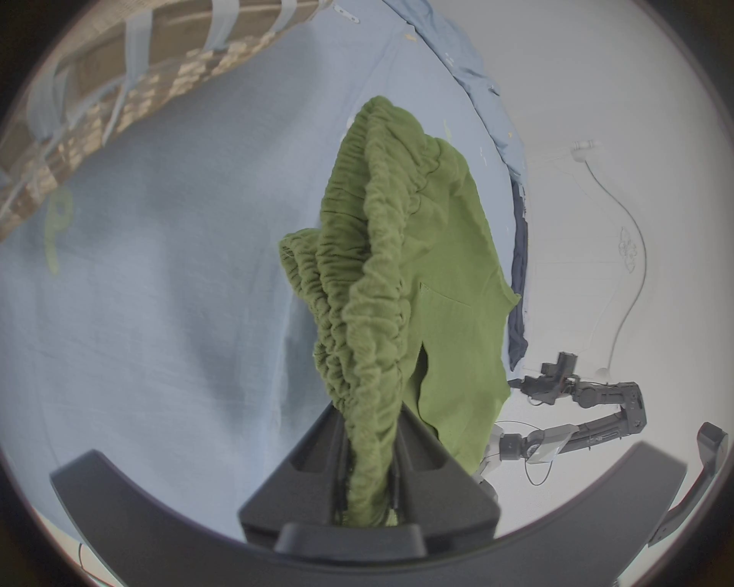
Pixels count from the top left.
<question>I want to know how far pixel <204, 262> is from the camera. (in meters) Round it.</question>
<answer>0.07</answer>
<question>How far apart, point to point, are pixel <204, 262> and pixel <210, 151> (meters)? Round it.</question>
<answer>0.06</answer>
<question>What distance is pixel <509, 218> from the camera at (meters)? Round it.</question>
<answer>0.53</answer>
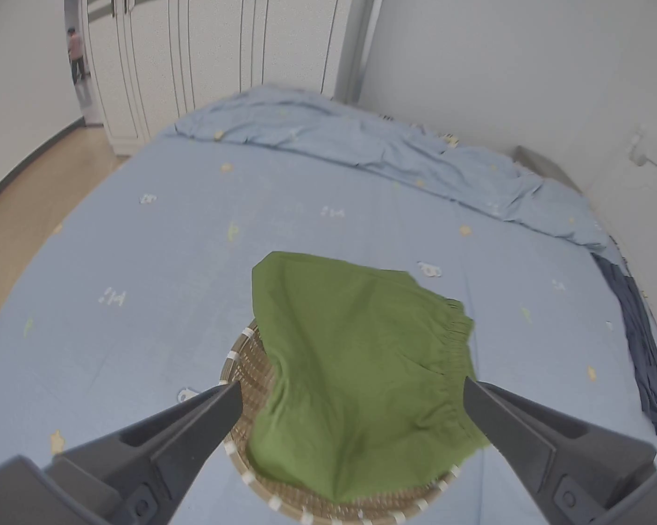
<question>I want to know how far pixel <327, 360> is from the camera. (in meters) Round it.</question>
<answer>0.25</answer>
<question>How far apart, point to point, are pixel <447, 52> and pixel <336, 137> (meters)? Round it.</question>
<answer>1.14</answer>
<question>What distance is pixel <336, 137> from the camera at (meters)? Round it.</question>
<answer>0.63</answer>
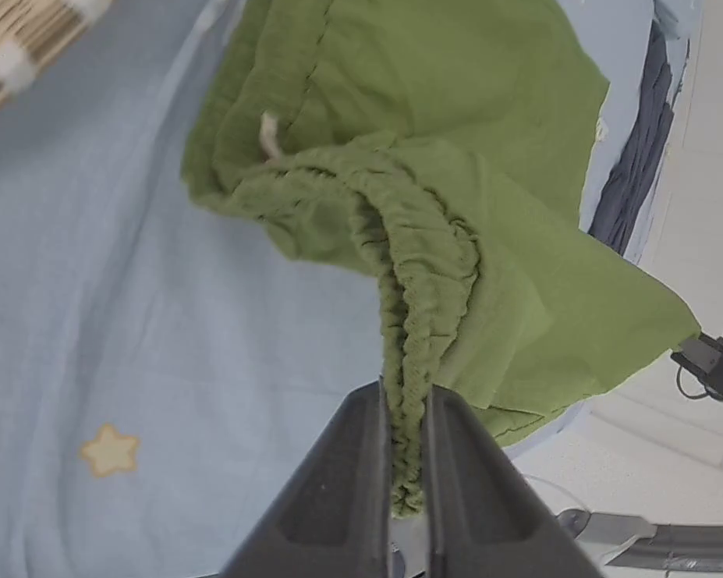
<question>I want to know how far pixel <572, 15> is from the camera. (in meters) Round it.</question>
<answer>0.35</answer>
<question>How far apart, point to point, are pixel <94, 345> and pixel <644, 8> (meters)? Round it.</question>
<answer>0.89</answer>
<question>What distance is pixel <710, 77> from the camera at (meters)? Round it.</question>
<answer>0.77</answer>
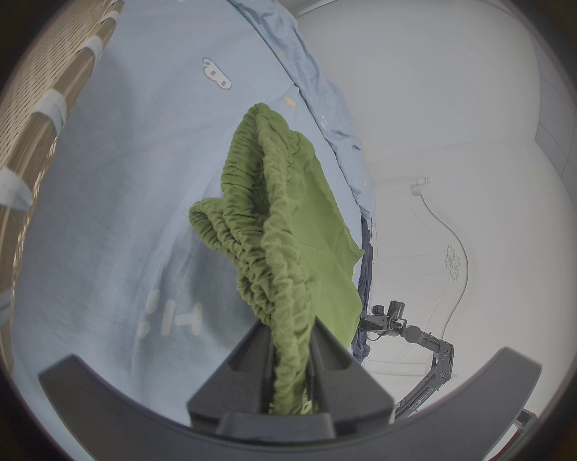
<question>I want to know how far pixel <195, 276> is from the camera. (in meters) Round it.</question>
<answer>0.10</answer>
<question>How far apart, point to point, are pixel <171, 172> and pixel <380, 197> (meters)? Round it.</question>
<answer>1.43</answer>
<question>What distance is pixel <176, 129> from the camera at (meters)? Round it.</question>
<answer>0.10</answer>
